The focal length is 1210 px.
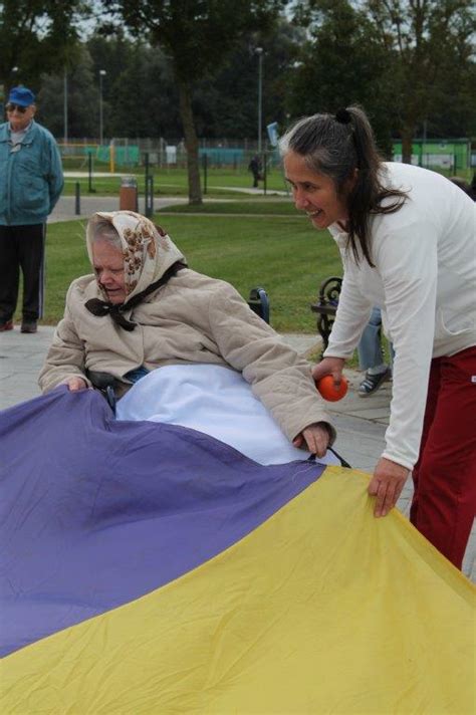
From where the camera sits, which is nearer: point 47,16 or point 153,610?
point 153,610

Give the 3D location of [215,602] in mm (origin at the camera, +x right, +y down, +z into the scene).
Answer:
(-63, 681, 3361)

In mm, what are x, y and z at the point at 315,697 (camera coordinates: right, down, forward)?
(199, 870, 3090)

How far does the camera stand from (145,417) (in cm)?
416

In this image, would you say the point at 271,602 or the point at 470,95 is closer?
the point at 271,602

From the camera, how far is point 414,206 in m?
3.49

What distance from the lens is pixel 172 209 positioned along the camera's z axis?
28734mm

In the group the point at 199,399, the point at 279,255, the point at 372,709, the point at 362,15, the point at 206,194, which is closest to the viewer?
the point at 372,709

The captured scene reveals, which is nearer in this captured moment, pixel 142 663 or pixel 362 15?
pixel 142 663

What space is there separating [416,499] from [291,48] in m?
26.6

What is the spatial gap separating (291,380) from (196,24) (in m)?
25.4

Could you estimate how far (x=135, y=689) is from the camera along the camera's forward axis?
3.09 meters

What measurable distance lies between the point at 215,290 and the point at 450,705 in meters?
1.87

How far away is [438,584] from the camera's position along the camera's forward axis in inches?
137

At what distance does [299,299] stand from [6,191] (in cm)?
353

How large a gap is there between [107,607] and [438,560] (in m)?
0.98

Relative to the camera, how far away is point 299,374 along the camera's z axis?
418 centimetres

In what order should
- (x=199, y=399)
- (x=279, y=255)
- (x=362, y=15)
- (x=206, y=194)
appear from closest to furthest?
(x=199, y=399)
(x=279, y=255)
(x=362, y=15)
(x=206, y=194)

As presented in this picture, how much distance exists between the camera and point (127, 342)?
4488 millimetres

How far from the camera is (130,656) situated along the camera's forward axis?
3184 millimetres

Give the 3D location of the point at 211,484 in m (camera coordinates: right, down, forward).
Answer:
(-0.08, 0.39, 3.72)

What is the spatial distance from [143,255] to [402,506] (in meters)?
2.07

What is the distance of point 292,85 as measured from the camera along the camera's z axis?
27.8 metres
